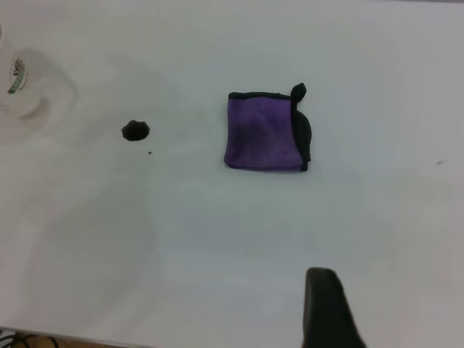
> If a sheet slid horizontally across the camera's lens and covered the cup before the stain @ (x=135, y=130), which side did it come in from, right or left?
Left.
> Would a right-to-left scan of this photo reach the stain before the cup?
Yes.
